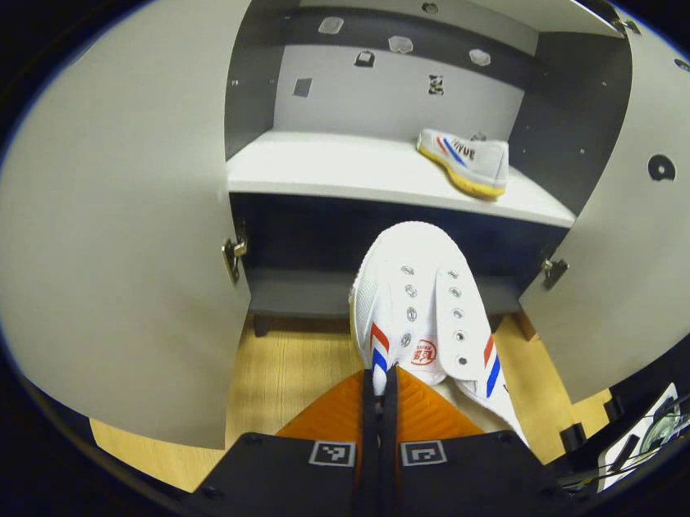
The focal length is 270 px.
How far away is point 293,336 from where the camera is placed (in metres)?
0.46

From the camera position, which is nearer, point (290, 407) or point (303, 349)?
point (290, 407)

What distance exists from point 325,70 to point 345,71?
38mm

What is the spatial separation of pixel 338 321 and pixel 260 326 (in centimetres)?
14.8

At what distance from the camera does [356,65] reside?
370 millimetres

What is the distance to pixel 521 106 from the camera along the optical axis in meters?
0.39

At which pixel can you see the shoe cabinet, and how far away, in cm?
(263, 78), 31.5 cm

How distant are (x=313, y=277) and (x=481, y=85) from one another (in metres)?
0.55

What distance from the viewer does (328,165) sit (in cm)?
27.3

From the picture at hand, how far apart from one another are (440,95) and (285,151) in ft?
1.18

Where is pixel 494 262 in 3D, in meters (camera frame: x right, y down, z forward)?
(0.288, 0.010, 0.449)

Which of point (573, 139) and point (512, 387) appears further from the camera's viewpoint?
point (512, 387)

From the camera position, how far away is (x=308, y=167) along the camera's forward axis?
0.873ft

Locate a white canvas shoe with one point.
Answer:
(423, 315)

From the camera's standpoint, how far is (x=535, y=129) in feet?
1.17

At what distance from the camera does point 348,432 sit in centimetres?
6.9

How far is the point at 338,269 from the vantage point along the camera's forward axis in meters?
0.43

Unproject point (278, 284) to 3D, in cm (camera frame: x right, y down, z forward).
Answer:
(-10.5, 4.7, 40.3)

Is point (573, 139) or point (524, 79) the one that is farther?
point (524, 79)
